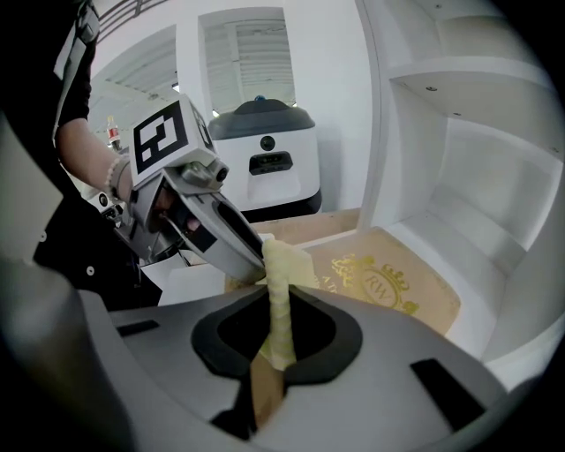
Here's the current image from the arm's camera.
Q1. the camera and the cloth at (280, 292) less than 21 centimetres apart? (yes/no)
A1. yes

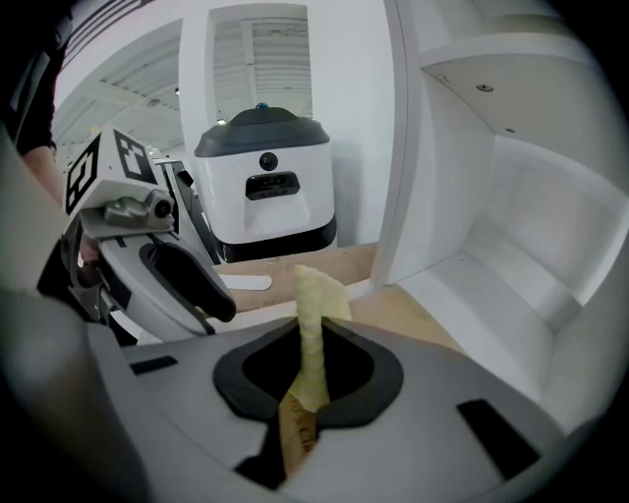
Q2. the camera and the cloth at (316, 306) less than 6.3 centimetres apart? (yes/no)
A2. no

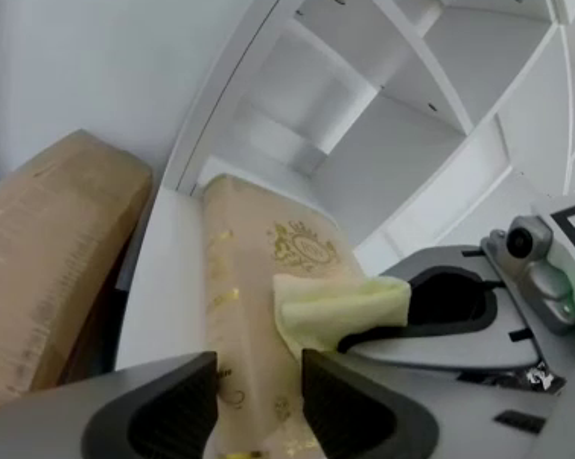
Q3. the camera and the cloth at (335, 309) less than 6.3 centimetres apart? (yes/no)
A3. no

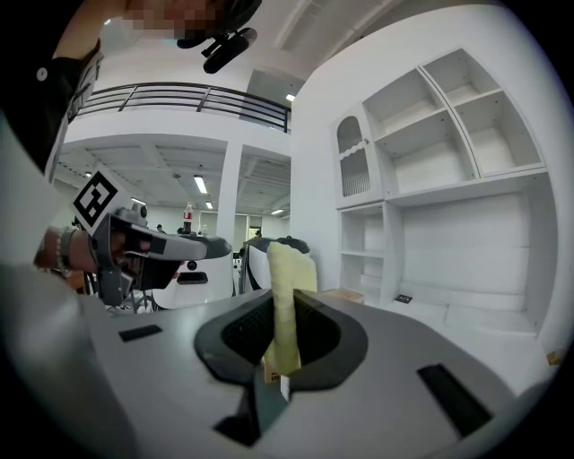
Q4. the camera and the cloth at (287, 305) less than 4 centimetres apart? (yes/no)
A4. no

